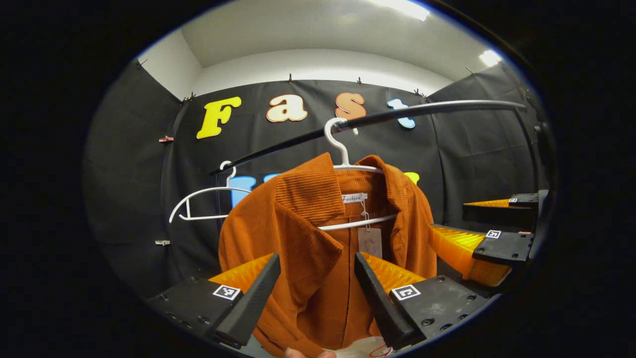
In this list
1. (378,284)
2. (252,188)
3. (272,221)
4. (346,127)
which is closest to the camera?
(378,284)

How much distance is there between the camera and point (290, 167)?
2.609 ft

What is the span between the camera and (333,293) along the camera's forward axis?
0.21m

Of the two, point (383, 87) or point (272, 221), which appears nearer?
point (272, 221)

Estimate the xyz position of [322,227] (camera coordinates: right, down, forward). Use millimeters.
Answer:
(5, 67, 200)

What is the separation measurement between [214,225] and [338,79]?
4.702 ft

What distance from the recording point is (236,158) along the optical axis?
76.0cm

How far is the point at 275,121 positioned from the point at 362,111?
20.88 inches

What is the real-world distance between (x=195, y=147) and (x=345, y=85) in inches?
42.36

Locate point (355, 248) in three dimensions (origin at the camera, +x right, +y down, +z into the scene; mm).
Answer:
(57, 117, 223)

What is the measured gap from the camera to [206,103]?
766 millimetres

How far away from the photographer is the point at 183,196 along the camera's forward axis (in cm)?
67.4

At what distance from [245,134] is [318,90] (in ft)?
1.84

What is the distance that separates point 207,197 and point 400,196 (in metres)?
0.87

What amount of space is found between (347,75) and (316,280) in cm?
147.8

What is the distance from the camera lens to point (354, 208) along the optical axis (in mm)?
229

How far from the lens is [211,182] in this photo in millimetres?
723

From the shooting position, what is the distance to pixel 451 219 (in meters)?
0.77

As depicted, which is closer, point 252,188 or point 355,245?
point 355,245

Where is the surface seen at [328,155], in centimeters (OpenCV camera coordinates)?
(1.4, -4.1, 21.2)

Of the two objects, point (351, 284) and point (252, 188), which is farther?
point (252, 188)

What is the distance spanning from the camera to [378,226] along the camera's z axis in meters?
0.23

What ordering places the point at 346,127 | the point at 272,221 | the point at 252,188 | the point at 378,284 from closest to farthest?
1. the point at 378,284
2. the point at 272,221
3. the point at 346,127
4. the point at 252,188
